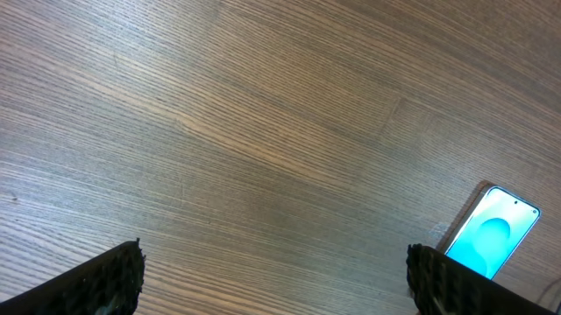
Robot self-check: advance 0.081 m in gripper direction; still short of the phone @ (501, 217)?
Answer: yes
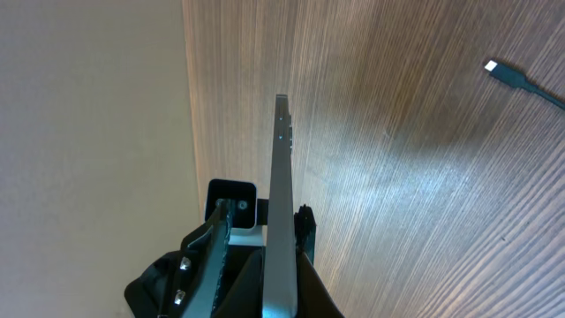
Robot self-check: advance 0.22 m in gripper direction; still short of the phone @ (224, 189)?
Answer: no
